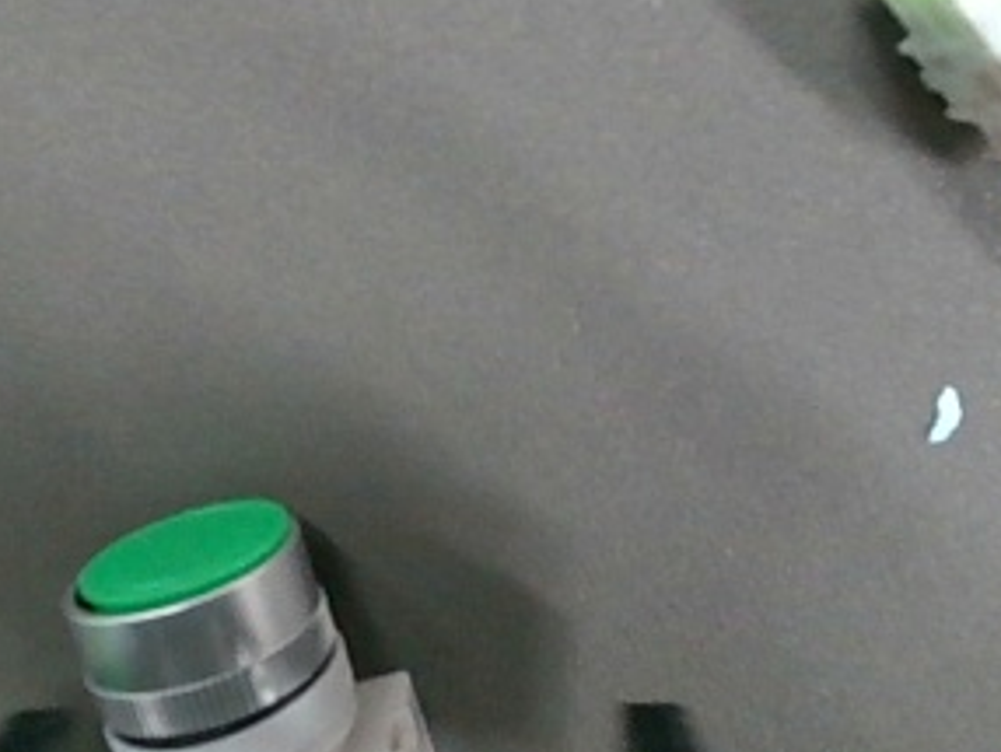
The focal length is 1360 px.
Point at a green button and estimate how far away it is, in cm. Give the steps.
Pixel: (173, 561)
Edge pixels: (82, 597), (287, 515)
Apparent span = √((287 − 82)² + (597 − 515)²) = 221 px
True span ≈ 2.3 cm
Distance from the camera = focal length × true span / apparent span = 1360 × 2.3 / 221 = 14.2 cm
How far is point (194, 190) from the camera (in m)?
0.154
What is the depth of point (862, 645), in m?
0.168
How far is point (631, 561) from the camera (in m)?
0.165
